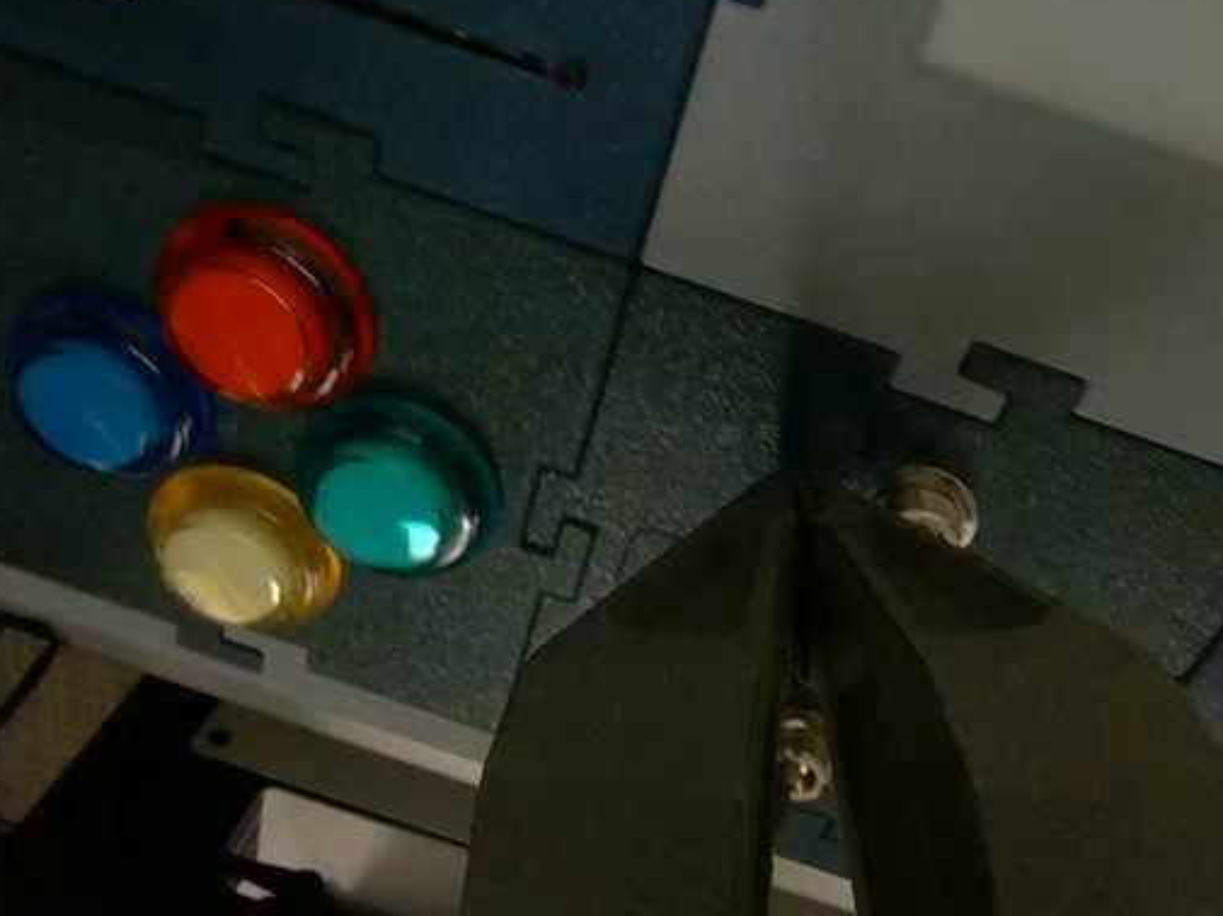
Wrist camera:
**Does the red button @ <260, 284> fit in 4 cm of space side to side?
Options: No | Yes**
Yes

**Give me the range from the camera to the red button @ <260, 284>.
Options: 9.1 cm | 13.9 cm**
13.9 cm

